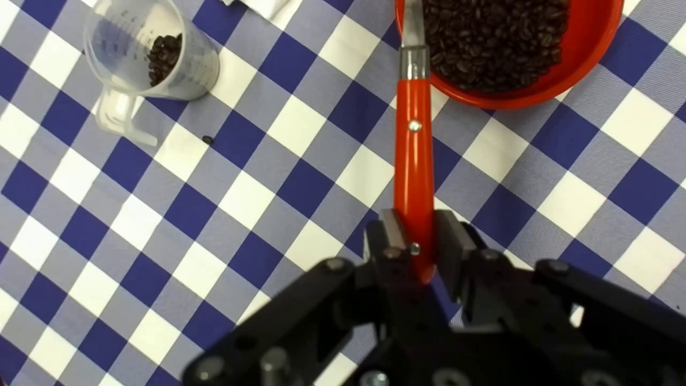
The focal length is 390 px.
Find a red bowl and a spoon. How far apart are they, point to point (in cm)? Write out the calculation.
Red bowl: at (592, 39), depth ≈ 29.8 cm
Spoon: at (414, 166), depth ≈ 16.6 cm
Difference across the image ≈ 19.0 cm
Depth difference = 29.8 − 16.6 = 13.2 cm
Distance = √(difference across the image² + depth difference²) = √(19.0² + 13.2²) = 23.1 cm
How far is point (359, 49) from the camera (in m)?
0.36
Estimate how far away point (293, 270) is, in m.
0.38
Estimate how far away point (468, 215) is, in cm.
35.7
